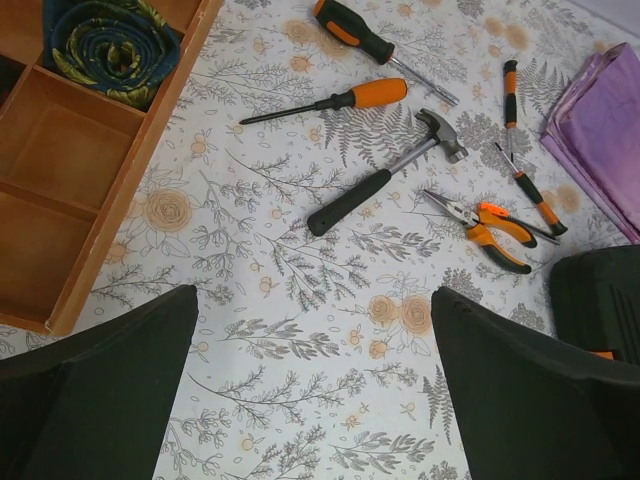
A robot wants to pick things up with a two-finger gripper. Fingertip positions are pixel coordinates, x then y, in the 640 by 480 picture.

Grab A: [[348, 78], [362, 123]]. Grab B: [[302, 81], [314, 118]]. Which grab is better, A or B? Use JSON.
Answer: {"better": "A", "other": "off_balance"}

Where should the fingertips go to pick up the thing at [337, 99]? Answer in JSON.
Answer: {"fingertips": [[344, 83], [357, 120]]}

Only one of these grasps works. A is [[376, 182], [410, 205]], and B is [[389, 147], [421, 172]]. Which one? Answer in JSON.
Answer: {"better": "B", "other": "finger_hits_object"}

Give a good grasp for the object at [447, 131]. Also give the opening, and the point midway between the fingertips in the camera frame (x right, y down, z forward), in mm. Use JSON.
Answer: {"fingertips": [[376, 161], [393, 192]], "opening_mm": 37, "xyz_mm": [67, -72, 414]}

